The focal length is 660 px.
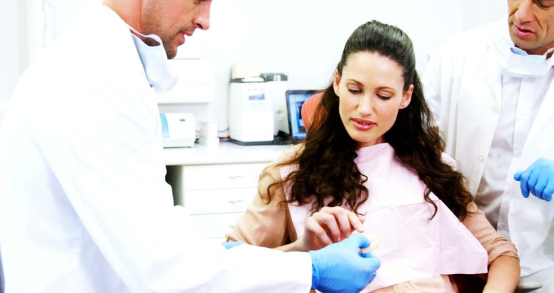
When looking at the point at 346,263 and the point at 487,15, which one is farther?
the point at 487,15

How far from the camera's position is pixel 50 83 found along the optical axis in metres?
1.03

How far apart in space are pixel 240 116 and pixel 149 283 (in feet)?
7.24

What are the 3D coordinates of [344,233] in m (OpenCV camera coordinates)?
(0.14, 0.18, 1.39)

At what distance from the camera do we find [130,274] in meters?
1.02

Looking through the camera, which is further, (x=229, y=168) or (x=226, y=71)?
(x=226, y=71)

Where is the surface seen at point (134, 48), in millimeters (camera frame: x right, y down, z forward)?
(-252, -173, 1172)

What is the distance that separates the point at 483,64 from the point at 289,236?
740 millimetres

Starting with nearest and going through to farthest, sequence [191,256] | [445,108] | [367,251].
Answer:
[191,256], [367,251], [445,108]

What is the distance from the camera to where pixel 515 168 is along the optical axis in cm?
173

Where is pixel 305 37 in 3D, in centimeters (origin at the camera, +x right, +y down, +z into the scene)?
(15, -58, 354)

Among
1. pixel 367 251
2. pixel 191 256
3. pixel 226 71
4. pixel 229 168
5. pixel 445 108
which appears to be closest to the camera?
pixel 191 256

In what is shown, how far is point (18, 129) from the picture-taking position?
104cm

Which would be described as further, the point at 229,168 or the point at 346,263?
the point at 229,168

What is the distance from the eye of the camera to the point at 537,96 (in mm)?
1765

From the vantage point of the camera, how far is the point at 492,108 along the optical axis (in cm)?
178

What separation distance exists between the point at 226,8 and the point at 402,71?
196cm

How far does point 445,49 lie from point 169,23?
3.27 ft

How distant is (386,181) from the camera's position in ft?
5.34

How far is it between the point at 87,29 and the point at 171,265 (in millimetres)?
436

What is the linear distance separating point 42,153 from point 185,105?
92.8 inches

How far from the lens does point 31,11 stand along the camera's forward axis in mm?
2996

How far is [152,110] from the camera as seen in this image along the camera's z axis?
1126mm
